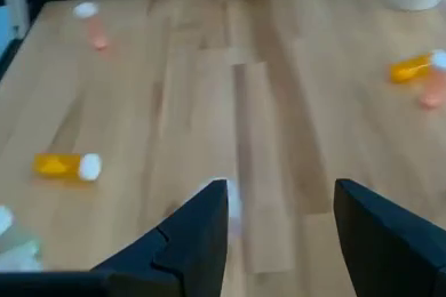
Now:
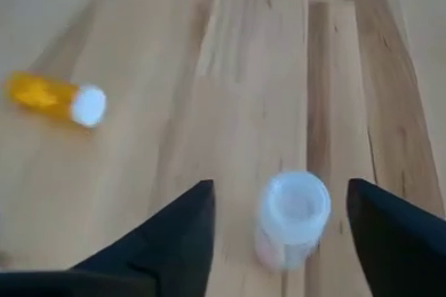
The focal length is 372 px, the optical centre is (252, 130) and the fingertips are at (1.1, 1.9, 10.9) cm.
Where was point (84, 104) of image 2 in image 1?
[86, 166]
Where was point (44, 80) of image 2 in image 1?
[56, 156]
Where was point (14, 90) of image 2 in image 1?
[37, 166]
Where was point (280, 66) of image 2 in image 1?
[216, 116]
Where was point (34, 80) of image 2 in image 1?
[50, 157]
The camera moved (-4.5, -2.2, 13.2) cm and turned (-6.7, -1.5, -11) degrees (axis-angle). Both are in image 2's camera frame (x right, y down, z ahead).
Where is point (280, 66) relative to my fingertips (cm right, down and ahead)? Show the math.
Same point in image 1: (216, 116)
Lens distortion: small
Corrected for the turn = (216, 116) rotated by (6.7, 1.5, 11) degrees = (233, 67)
Disparity in x = 233 - 280 = -47 px
Pixels from centre = 233 - 252 = -19 px
Depth = (focal length × move right - pixels from centre × move ahead) / disparity = (372 × (-4.5) - (-19) × 13.2) / (-47) = (-1674 - (-250.8)) / (-47) = -1423.2 / (-47) = 30.3 cm
Right of the camera = (x - centre x) × depth / focal length = (280 - 252) × 30.3 / 372 = 2.3 cm
Down from the camera = (y - centre y) × depth / focal length = (66 - 130) × 30.3 / 372 = -5.2 cm
From the fingertips = (right, down, depth) - fingertips = (2.3, -5.2, 30.3) - (1.1, 1.9, 10.9) = (1.2, -7.1, 19.4) cm
Would closing now pinch that exact spot? no
